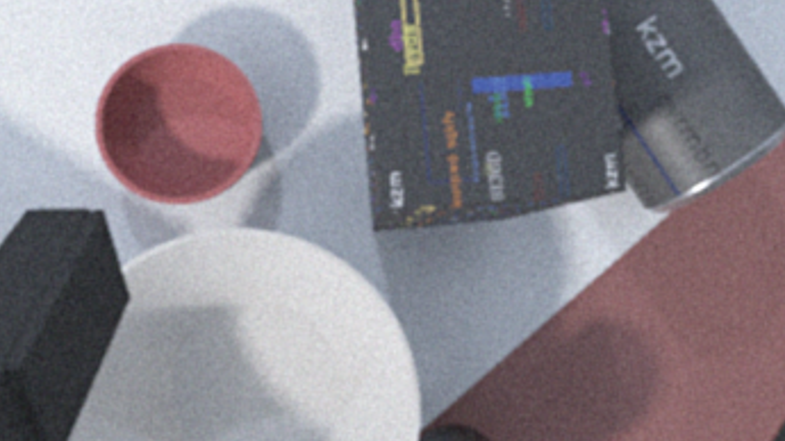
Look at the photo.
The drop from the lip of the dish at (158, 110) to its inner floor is 2.3 centimetres.
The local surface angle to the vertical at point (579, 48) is 90°.
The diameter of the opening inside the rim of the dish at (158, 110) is 6.3 centimetres.
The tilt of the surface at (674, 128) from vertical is 60°.
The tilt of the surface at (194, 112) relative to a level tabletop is 0°.
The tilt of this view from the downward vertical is 3°.
